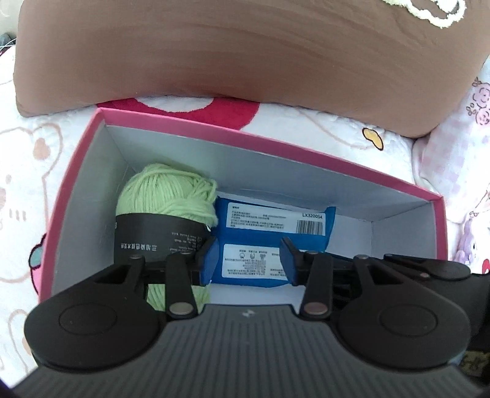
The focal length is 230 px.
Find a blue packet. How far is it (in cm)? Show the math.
Pixel: (249, 232)
Edge pixels: (267, 287), (274, 207)
Apparent size = sqrt((274 - 267)^2 + (287 - 207)^2) = 80 px
True size: about 7.2 cm
Depth = focal length * true size / apparent size = 230 * 7.2 / 80 = 20.7 cm
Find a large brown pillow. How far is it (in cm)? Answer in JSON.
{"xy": [366, 61], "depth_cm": 18.2}
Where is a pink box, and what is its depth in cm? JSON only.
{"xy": [383, 213], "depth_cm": 21.1}
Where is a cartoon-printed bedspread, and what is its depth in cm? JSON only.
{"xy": [356, 143], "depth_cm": 27.3}
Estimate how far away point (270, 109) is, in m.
0.26
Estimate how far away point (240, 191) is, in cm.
19.9
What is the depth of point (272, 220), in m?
0.20
